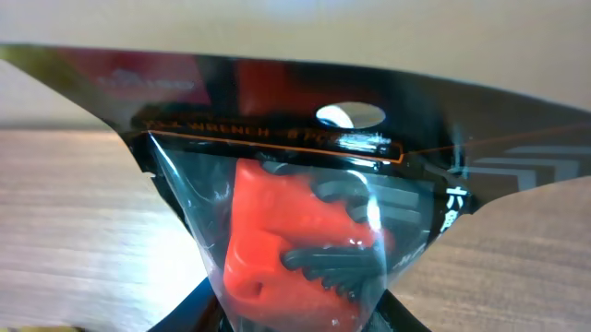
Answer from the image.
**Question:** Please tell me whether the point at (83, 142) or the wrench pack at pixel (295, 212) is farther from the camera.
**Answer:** The point at (83, 142)

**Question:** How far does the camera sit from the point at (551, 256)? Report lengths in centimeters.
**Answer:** 21.5 cm

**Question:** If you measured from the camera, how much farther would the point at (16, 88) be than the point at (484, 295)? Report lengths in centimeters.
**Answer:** 14.6 cm

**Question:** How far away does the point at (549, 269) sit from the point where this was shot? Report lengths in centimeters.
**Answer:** 21.2 cm

